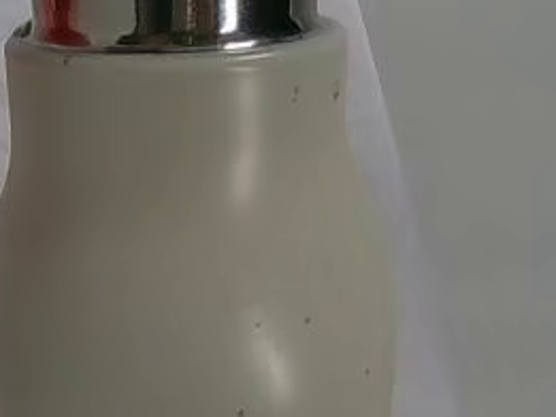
- Find the thermos and give the pixel.
- [192, 392]
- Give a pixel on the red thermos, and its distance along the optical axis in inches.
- I can't tell, because I don't see any red thermos.
